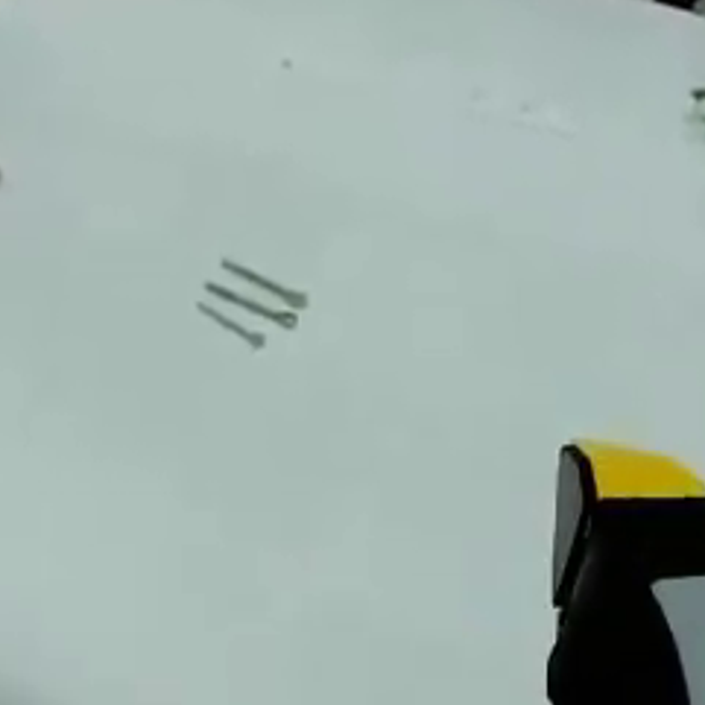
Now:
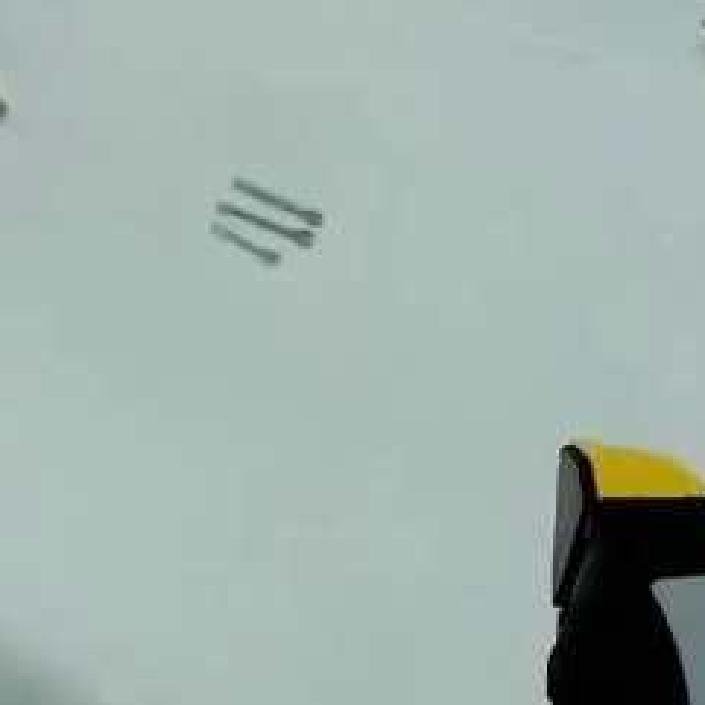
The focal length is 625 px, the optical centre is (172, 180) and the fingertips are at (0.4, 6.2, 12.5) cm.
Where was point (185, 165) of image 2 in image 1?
[172, 237]
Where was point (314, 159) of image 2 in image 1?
[298, 232]
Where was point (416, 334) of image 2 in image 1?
[395, 413]
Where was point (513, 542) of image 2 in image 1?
[496, 583]
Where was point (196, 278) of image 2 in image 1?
[179, 356]
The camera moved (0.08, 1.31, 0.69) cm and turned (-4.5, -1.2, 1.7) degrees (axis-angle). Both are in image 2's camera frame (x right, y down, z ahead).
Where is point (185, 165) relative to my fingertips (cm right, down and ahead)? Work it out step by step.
Same point in image 1: (172, 237)
Lens distortion: small
With the camera's turn undone = (172, 237) rotated by (4.5, 1.2, -1.7) degrees = (186, 188)
Parallax in y = 188 - 165 = 23 px
Pixels from centre = 188 - 180 = 8 px
Depth = (focal length * move down - pixels from centre * move ahead) / parallax = (625 * 1.31 - 8 * 0.69) / 23 = (818.75 - 5.52) / 23 = 813.23 / 23 = 35.4 cm
Right of the camera = (x - centre x) * depth / focal length = (185 - 172) * 35.4 / 625 = 0.7 cm
Down from the camera = (y - centre y) * depth / focal length = (165 - 180) * 35.4 / 625 = -0.8 cm
From the fingertips = (right, down, depth) - fingertips = (0.7, -0.8, 35.4) - (0.4, 6.2, 12.5) = (0.3, -7.0, 22.9) cm
Between the fingers? no
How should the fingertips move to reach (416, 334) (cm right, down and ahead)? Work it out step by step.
Same point in image 1: (395, 413)
Lens distortion: too large to triangulate
Depth ≈ 23.4 cm
Right of the camera ≈ 9.9 cm
Down from the camera ≈ 6.3 cm
From the fingertips = (right, down, depth) - fingertips = (9.9, 6.3, 23.4) - (0.4, 6.2, 12.5) = (9.5, 0.1, 10.9) cm
Between the fingers? no
